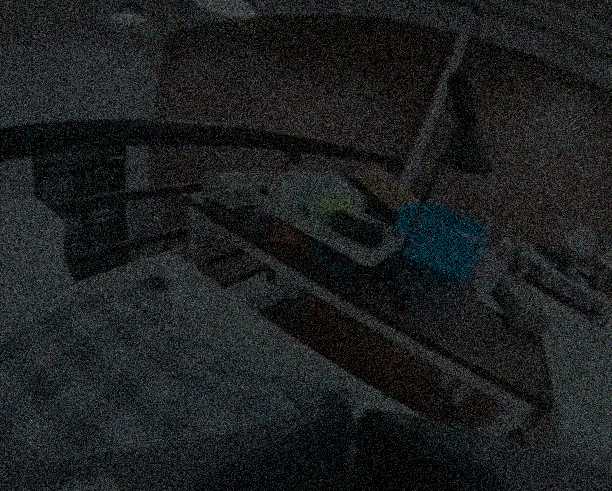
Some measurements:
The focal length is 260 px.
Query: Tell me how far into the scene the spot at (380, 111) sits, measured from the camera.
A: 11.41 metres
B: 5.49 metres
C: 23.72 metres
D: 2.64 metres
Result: D
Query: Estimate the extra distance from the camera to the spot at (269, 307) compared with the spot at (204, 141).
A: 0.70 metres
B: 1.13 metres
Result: A
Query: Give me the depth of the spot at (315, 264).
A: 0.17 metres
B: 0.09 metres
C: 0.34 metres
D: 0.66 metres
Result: D
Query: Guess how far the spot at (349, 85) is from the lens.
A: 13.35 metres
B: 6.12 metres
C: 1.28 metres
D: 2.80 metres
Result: D
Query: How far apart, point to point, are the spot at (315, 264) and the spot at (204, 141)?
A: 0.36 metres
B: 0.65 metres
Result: B
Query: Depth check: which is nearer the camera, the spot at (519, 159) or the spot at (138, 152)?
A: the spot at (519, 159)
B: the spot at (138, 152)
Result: A
